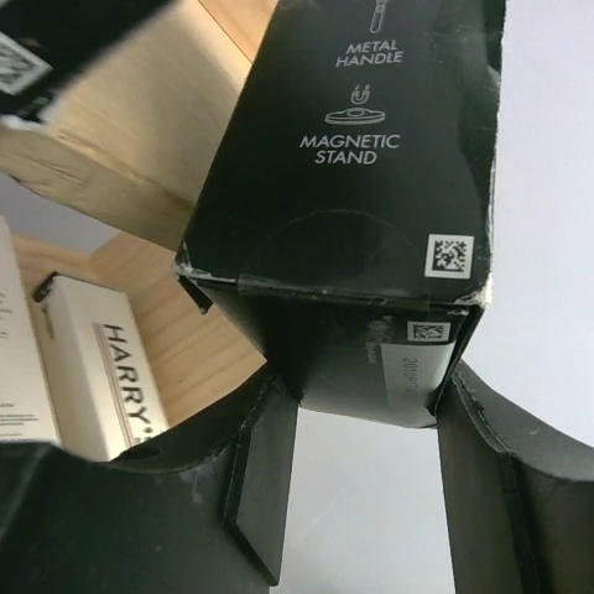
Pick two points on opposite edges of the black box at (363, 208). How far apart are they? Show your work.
Physical size ≈ 4.8 cm
Opposite edges: (199, 199), (488, 215)
Size in pixels = √((488 − 199)² + (215 − 199)²) = 289 px
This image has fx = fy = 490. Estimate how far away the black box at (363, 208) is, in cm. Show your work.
Distance = focal length × physical size / size in pixels = 490 × 4.8 / 289 = 8.1 cm
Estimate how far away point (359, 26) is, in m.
0.098
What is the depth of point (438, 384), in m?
0.107
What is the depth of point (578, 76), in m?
0.448
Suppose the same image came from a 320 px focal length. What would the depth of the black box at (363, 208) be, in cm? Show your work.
Distance = focal length × physical size / size in pixels = 320 × 4.8 / 289 = 5.3 cm
